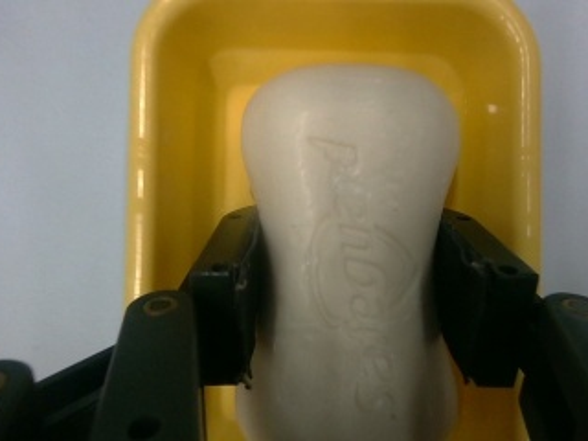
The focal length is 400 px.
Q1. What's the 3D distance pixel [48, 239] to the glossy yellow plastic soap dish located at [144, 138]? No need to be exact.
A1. 6 cm.

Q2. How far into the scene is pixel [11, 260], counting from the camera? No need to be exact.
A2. 13 cm.

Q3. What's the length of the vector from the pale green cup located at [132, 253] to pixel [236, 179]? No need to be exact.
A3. Not in the image.

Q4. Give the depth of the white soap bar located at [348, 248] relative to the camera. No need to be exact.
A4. 7 cm.

